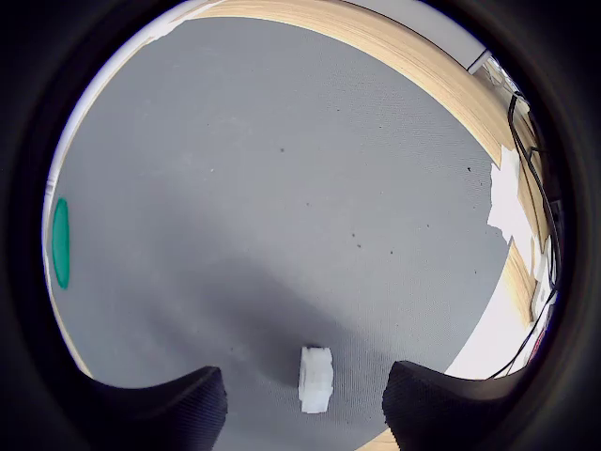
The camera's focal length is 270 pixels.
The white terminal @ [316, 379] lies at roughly 81 mm from the camera.
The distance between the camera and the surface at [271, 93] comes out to 112 mm.
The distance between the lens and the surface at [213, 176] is 108 mm.
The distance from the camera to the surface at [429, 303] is 106 mm.
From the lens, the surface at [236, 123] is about 110 mm away.
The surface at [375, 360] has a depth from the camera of 103 mm.
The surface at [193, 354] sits 101 mm from the camera.
